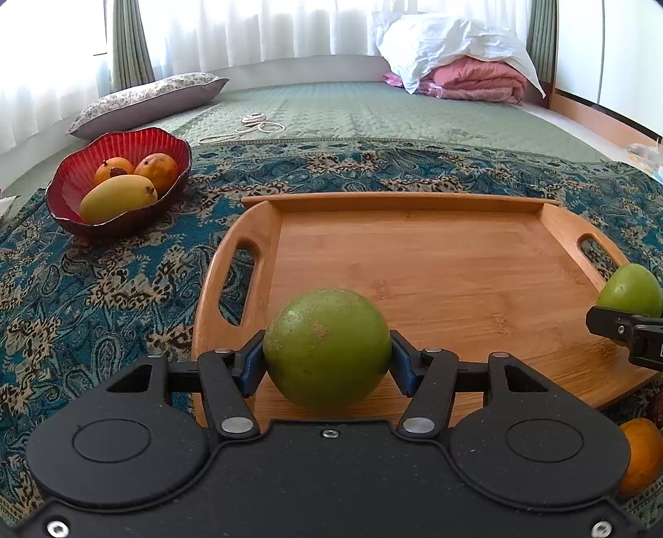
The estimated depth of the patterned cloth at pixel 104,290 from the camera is 24 cm.
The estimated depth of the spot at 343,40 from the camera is 123 cm.
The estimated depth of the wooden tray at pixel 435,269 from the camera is 24 cm.
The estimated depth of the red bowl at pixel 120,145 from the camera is 38 cm.
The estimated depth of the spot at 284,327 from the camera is 12 cm.
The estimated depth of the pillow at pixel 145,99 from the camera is 90 cm.
